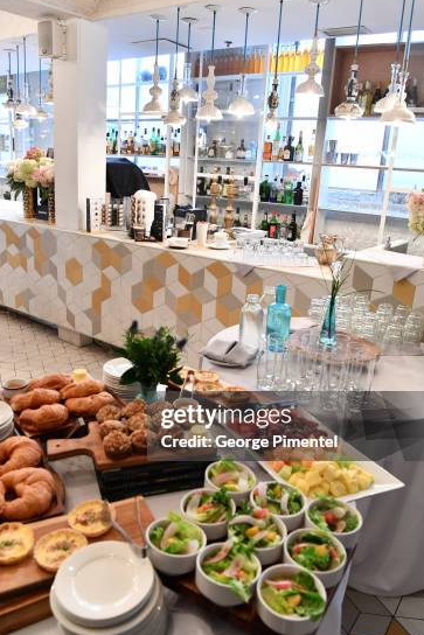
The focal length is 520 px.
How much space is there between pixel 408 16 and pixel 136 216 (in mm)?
2607

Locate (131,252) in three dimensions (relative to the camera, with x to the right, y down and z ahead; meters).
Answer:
(-0.67, -0.54, 4.32)

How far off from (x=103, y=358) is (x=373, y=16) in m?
3.56

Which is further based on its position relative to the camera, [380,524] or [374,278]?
[374,278]

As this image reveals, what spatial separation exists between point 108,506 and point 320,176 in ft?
16.2

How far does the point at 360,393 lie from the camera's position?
2.01m

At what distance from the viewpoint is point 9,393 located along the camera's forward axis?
184 cm

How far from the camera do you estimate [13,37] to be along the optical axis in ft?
19.1

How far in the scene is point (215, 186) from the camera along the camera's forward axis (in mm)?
5607

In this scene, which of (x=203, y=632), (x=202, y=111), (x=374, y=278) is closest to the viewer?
(x=203, y=632)

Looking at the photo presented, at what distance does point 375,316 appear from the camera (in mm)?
2632

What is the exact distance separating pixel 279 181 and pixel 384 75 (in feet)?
4.99

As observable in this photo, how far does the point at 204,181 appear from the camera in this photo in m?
6.58

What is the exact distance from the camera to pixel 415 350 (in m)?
2.60

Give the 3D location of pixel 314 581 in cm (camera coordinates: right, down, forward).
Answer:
(20, 52, 105)

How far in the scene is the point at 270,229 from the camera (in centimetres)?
583

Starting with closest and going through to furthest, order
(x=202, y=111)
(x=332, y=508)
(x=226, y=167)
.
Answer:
1. (x=332, y=508)
2. (x=202, y=111)
3. (x=226, y=167)

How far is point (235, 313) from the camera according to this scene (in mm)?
3807

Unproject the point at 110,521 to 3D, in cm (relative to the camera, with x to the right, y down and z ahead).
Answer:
(-24, 48, 123)

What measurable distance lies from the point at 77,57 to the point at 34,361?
8.70 feet

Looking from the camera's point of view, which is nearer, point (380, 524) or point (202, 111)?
point (380, 524)

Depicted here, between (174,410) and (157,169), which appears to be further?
(157,169)

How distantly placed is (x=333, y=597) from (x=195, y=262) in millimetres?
3024
